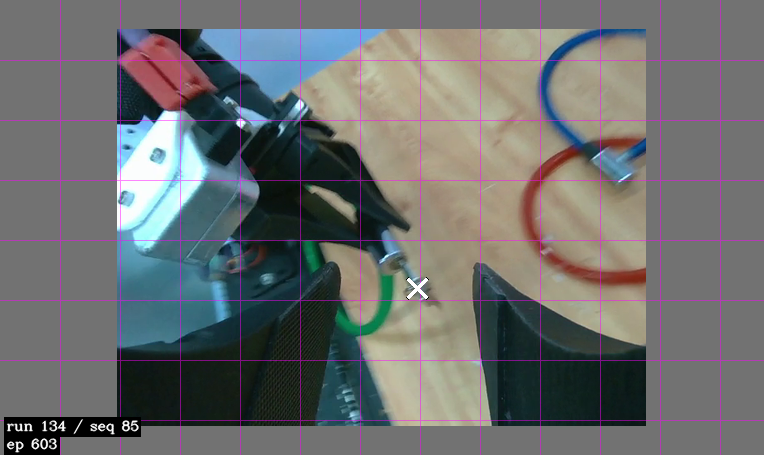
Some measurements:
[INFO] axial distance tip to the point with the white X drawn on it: 3.6 cm.
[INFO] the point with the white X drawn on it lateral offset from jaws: Right: 0.3 cm.
